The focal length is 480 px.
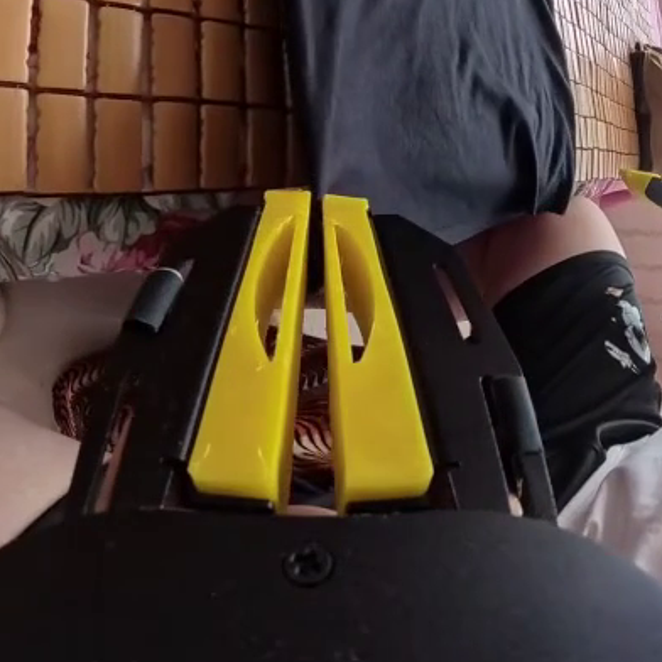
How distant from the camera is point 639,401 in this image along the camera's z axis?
398 millimetres

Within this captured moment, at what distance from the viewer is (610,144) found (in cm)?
58.6

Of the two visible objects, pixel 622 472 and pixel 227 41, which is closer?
pixel 227 41

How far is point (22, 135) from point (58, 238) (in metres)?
0.050

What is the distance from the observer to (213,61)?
18.6 cm

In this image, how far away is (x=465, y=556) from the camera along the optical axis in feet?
0.186

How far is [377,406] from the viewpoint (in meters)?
0.078

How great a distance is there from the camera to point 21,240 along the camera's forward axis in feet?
0.563

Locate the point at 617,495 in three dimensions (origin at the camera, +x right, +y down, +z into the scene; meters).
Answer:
(0.193, 0.125, 0.295)

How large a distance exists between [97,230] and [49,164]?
4.1 cm

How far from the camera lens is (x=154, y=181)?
0.612 ft

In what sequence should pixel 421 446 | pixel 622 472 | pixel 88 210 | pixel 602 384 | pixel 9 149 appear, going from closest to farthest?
pixel 421 446, pixel 9 149, pixel 88 210, pixel 622 472, pixel 602 384

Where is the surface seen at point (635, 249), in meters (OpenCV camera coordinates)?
(1.293, -0.272, 1.767)

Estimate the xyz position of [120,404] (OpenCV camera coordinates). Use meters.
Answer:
(-0.034, 0.013, 0.075)

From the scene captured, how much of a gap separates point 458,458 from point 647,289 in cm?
216.4

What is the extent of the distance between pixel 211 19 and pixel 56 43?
0.244 ft

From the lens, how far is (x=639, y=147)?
703 millimetres

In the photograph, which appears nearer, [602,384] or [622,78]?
[602,384]

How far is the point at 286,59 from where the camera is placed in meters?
0.208

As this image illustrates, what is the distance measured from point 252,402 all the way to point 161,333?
0.071ft

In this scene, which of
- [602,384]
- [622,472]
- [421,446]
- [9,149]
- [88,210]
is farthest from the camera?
[602,384]

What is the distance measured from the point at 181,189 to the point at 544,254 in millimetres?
428
